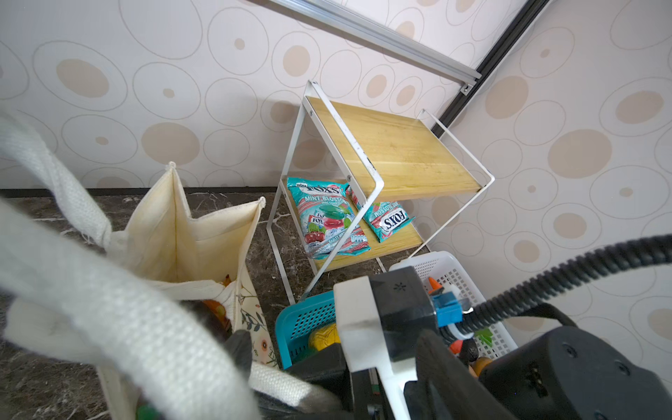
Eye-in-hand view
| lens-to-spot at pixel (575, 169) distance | 21 inches |
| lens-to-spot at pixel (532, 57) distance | 23 inches |
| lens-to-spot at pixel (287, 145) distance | 25 inches |
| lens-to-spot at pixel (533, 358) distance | 5 inches |
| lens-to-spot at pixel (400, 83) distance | 25 inches |
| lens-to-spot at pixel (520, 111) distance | 25 inches |
